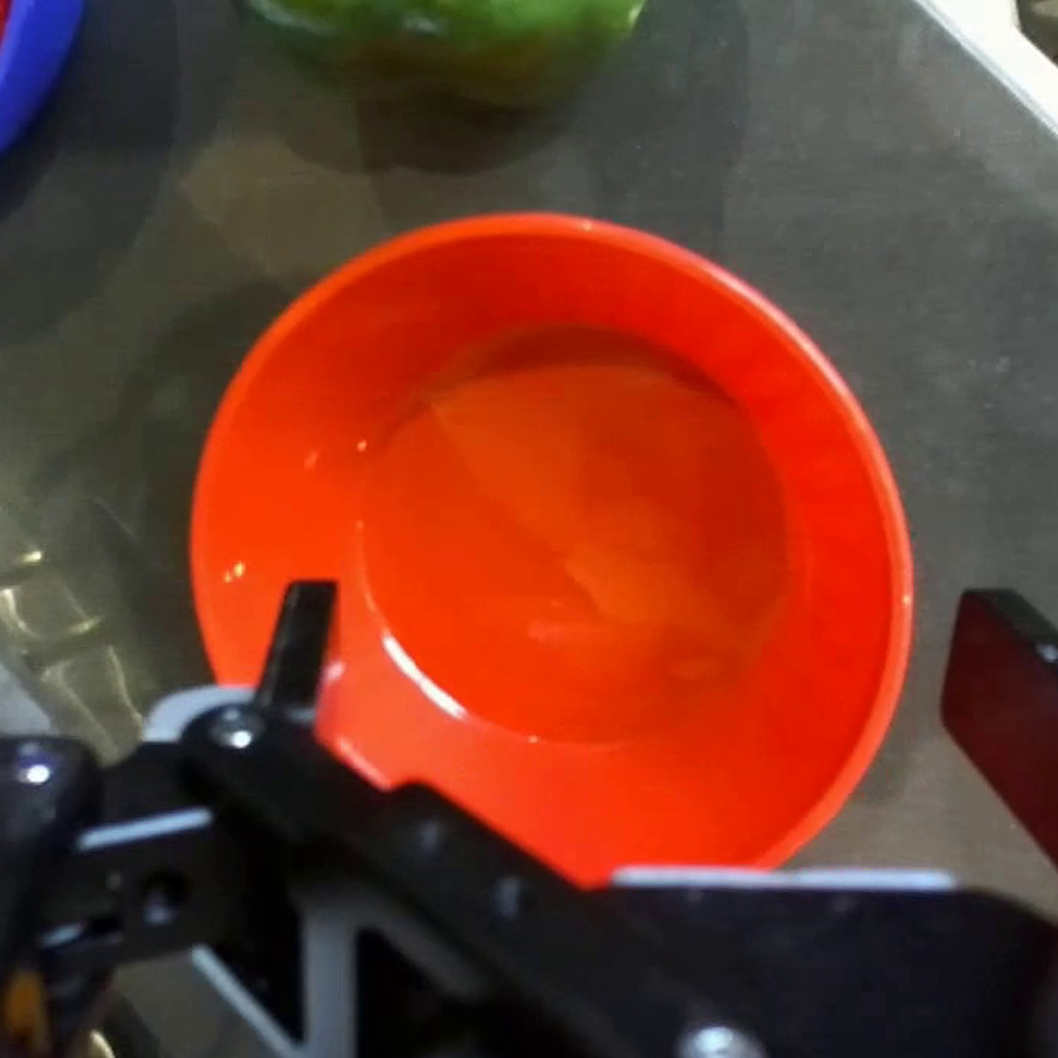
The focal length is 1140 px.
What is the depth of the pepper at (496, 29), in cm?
18.4
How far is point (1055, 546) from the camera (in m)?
0.225
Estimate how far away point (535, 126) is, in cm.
24.1
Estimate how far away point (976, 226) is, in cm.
21.9
